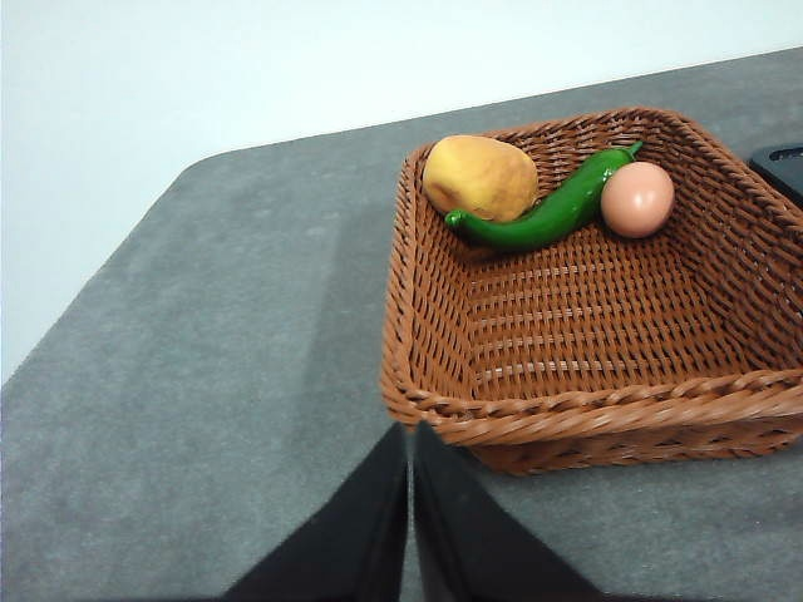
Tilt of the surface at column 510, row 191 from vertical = 2 deg
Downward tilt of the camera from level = 33 deg
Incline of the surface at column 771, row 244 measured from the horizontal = 67 deg
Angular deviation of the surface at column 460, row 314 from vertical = 26 deg
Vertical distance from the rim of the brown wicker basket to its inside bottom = 54 mm
